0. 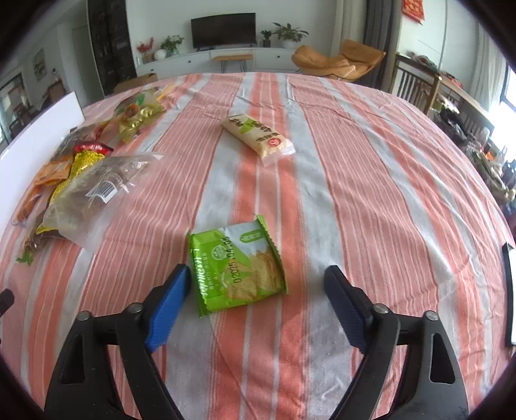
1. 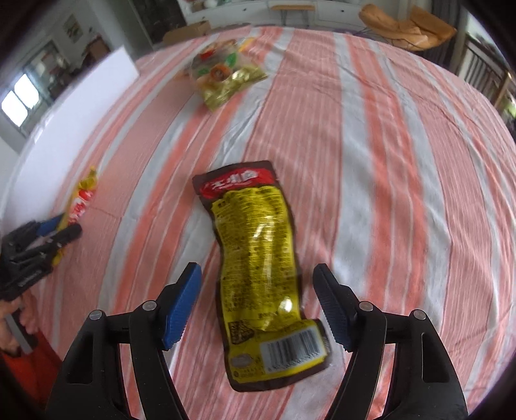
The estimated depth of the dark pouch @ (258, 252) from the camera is 11.3cm.
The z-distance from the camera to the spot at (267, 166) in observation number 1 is 15.1cm.
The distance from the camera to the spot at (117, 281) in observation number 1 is 13.8cm.
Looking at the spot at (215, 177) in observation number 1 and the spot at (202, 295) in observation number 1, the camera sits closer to the spot at (202, 295) in observation number 1.
